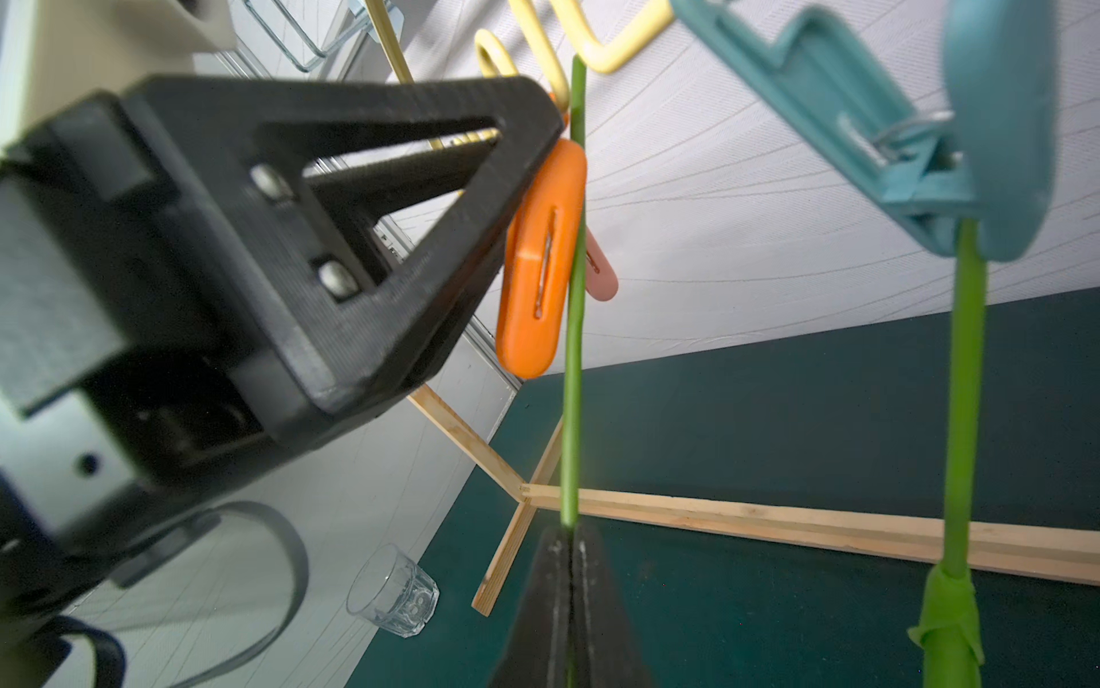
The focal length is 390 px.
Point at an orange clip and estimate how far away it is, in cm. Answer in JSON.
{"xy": [544, 227], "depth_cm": 9.4}
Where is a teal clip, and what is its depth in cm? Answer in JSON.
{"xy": [941, 168], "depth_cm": 6.6}
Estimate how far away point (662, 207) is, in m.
0.509
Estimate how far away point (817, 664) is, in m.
0.276
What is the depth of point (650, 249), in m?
0.556
